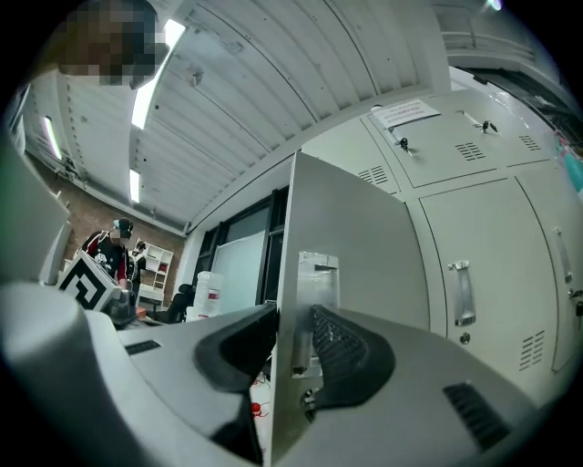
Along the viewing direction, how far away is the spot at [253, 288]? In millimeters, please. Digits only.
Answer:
1624
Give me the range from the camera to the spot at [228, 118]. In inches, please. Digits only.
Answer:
49.1
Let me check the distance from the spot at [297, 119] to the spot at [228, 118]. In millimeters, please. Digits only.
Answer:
820
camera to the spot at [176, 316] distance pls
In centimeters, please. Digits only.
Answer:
175.1
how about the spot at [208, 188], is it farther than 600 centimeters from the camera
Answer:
No.
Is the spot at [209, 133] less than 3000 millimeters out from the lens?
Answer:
Yes.
